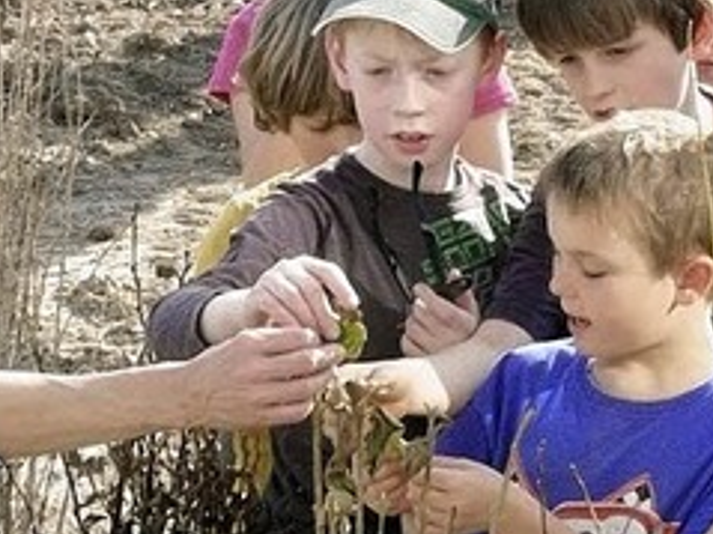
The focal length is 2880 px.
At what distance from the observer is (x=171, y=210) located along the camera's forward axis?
7.31 m

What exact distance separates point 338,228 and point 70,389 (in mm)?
749

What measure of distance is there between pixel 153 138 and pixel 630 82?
448cm

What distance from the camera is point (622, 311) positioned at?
310cm

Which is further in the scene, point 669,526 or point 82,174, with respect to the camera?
point 82,174

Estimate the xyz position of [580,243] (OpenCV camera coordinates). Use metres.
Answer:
(0.24, -0.03, 3.10)

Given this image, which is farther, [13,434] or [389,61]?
[389,61]

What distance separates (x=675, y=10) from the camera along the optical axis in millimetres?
3546

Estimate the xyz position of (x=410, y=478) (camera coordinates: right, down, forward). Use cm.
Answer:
(5, 19, 260)

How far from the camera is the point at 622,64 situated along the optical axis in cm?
358

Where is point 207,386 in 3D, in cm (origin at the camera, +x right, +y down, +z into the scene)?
(-14, 11, 275)

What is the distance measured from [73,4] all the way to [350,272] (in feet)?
18.5

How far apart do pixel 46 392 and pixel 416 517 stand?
384 millimetres

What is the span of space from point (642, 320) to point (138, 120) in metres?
5.08

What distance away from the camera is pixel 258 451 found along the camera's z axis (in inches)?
146

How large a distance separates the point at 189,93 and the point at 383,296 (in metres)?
4.92

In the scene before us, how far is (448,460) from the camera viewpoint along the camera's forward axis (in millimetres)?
2984

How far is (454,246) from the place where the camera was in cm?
352

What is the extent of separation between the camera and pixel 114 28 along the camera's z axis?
8.81m

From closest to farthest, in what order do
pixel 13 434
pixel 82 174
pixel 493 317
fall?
1. pixel 13 434
2. pixel 493 317
3. pixel 82 174

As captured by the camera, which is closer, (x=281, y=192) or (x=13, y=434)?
(x=13, y=434)

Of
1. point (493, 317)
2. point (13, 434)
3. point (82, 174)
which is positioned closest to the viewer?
point (13, 434)

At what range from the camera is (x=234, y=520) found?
3856mm
